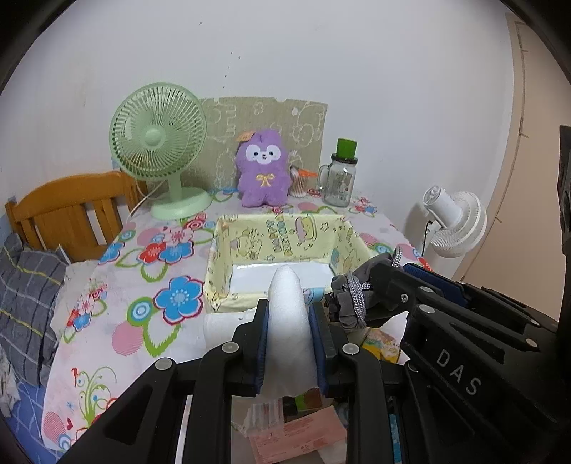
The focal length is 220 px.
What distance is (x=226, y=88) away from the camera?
0.471 m

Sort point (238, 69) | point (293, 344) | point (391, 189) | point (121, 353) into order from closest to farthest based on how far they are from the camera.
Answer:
point (293, 344), point (121, 353), point (238, 69), point (391, 189)

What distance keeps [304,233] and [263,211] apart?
0.225 meters

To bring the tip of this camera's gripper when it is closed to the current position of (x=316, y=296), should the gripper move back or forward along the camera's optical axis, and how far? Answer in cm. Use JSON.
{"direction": "forward", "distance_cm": 7.6}

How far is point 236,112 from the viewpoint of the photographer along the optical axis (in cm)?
52.1

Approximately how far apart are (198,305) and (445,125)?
39.87 inches

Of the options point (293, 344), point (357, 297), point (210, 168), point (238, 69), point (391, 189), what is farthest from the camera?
point (391, 189)

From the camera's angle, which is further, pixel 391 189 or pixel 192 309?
pixel 391 189

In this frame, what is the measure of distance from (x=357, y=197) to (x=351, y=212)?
130 millimetres

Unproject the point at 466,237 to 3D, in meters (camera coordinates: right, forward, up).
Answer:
(0.626, 0.579, 0.041)

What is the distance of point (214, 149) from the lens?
57.4 cm

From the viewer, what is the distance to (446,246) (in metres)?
0.657

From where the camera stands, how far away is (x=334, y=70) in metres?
0.477

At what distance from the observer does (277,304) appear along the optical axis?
10.6 centimetres

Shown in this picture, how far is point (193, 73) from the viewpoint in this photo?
412 millimetres

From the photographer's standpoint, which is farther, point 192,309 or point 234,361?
point 192,309

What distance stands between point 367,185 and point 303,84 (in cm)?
41.3

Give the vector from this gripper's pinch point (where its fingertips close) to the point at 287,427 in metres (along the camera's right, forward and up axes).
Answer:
(0.000, 0.031, -0.138)

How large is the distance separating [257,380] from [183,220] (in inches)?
19.60

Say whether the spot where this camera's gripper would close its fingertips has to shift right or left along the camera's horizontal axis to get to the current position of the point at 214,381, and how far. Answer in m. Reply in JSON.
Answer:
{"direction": "left", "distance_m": 0.023}

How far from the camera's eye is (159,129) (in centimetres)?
31.9

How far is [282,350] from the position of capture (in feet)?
0.287

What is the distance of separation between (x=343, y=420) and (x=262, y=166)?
1.764 ft

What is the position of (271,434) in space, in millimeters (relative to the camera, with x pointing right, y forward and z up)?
(-16, 158, -181)

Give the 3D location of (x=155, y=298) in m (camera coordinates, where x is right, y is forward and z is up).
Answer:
(-0.206, 0.292, -0.077)

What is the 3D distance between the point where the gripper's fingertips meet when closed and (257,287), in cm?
19.8
